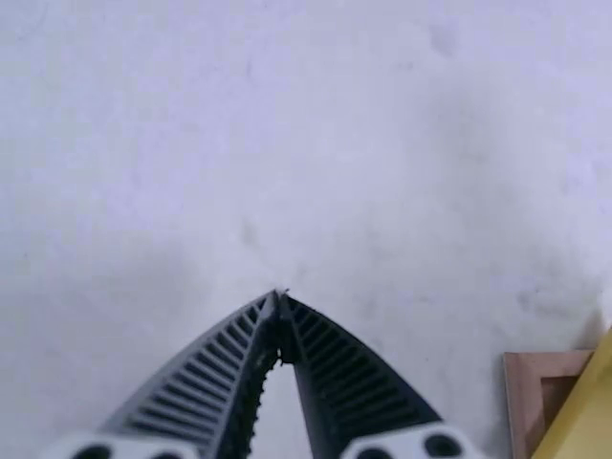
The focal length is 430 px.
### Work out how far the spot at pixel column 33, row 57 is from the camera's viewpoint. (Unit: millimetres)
157 mm.

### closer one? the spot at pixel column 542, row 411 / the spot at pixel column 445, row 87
The spot at pixel column 542, row 411 is closest.

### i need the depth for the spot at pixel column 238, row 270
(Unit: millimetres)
I'd estimate 158 mm.

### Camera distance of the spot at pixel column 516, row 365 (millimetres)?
About 168 mm.

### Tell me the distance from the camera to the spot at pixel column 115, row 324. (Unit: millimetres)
I'd estimate 144 mm.

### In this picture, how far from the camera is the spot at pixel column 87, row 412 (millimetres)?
137 mm, roughly.

